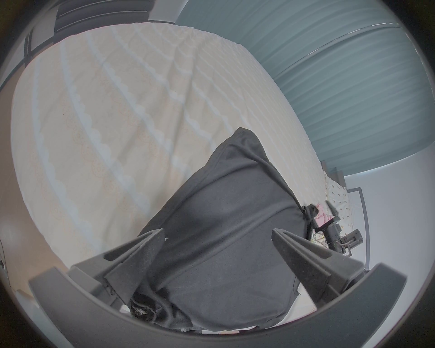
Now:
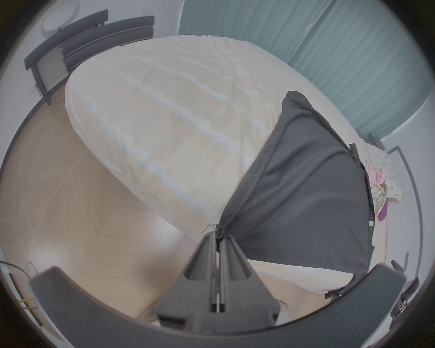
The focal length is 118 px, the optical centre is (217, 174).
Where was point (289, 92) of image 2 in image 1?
[238, 128]
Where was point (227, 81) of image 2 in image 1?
[135, 117]
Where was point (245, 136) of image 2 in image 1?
[112, 224]
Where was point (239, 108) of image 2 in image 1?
[122, 175]
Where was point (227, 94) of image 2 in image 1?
[117, 147]
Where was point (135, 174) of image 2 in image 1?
moved
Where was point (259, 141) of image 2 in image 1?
[129, 230]
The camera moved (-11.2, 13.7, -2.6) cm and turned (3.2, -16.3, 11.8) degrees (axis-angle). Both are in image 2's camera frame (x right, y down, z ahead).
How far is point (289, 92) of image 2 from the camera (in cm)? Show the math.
In image 1: (238, 128)
Lens distortion: too large to triangulate
Depth ≈ 27.3 cm
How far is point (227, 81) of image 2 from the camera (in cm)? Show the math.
In image 1: (135, 117)
Lens distortion: too large to triangulate
Depth ≈ 20.3 cm
